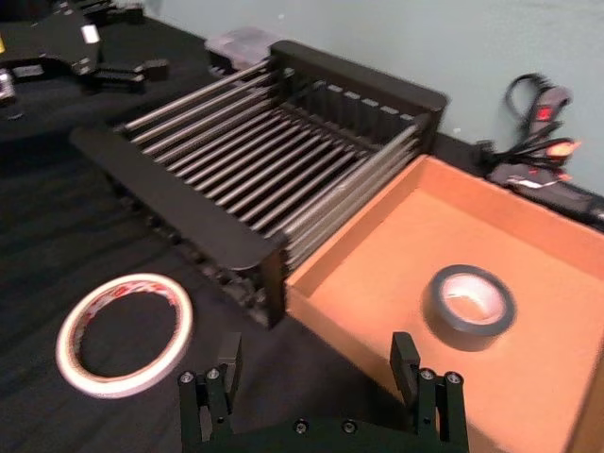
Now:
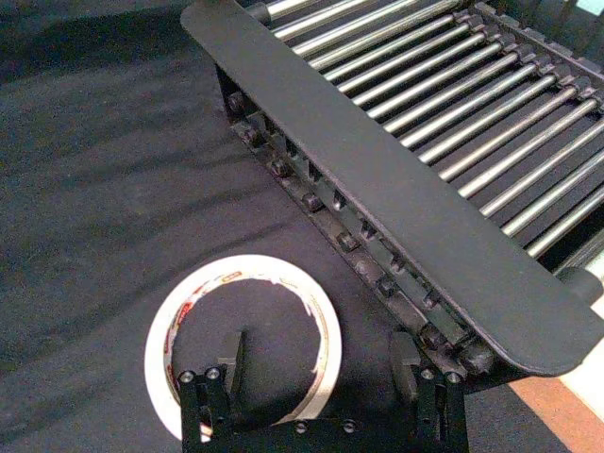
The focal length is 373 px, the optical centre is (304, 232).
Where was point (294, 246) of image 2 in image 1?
[163, 267]
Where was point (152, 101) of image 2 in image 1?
[59, 192]
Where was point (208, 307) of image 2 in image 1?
[104, 314]
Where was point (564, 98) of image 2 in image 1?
[336, 152]
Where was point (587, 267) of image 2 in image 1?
[283, 229]
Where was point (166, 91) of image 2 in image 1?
[70, 184]
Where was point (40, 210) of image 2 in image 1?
out of view
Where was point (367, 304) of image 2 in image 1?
[211, 292]
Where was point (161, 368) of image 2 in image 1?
[69, 351]
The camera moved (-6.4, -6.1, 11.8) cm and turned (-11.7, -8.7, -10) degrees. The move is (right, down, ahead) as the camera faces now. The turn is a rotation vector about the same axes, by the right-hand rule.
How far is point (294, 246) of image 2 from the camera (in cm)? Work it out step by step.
In image 1: (163, 267)
Lens distortion: small
Without the rotation = (163, 267) rotated by (11.7, 8.7, 10) degrees = (227, 172)
Disparity in y = 172 - 246 = -74 px
Pixels from centre = 172 - 232 = -60 px
Depth = (focal length * move down - pixels from centre * move ahead) / disparity = (373 * (-6.1) - (-60) * 11.8) / (-74) = (-2275.3 - (-708)) / (-74) = -1567.3 / (-74) = 21.2 cm
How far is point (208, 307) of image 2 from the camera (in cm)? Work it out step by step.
In image 1: (104, 314)
Lens distortion: small
Without the rotation = (104, 314) rotated by (11.7, 8.7, 10) degrees = (170, 206)
Disparity in y = 206 - 307 = -101 px
Pixels from centre = 206 - 232 = -26 px
Depth = (focal length * move down - pixels from centre * move ahead) / disparity = (373 * (-6.1) - (-26) * 11.8) / (-101) = (-2275.3 - (-306.8)) / (-101) = -1968.5 / (-101) = 19.5 cm
